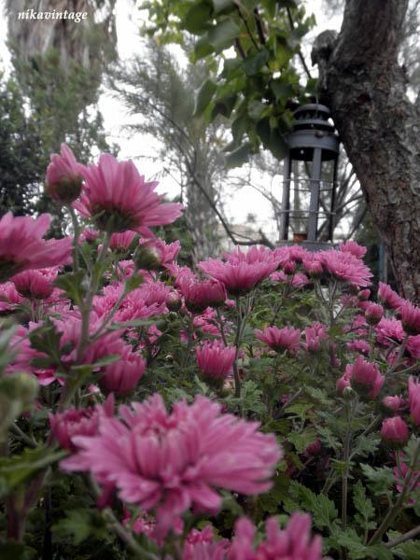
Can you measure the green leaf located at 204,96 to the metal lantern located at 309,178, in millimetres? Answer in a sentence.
The green leaf located at 204,96 and the metal lantern located at 309,178 are 380 mm apart.

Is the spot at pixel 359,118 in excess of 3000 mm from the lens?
no

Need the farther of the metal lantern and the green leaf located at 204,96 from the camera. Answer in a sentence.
Of the metal lantern and the green leaf located at 204,96, the one farther from the camera is the metal lantern.

